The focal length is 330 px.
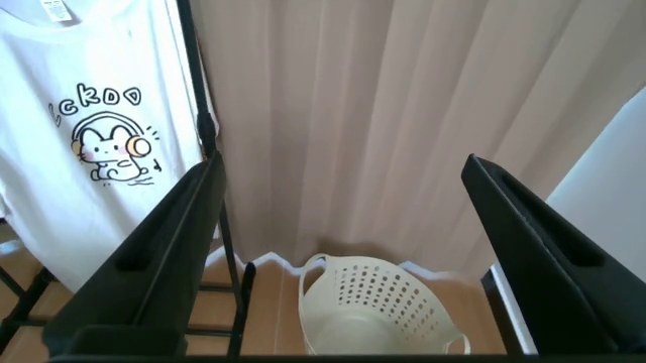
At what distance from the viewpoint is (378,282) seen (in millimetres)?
1130

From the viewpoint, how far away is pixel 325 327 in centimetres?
108.9

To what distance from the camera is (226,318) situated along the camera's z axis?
113.4cm

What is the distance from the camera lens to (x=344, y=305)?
1154 millimetres

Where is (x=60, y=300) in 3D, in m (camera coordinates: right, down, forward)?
(-0.911, 0.406, 1.110)

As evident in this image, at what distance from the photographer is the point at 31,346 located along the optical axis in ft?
3.292

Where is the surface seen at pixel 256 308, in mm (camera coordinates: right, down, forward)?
(-238, 454, 1183)

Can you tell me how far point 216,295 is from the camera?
3.898ft

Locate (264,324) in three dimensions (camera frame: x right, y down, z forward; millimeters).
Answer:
(-202, 497, 1146)

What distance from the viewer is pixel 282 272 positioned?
1.290 metres

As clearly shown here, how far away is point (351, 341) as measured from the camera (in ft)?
3.549

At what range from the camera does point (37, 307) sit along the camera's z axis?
3.555 ft
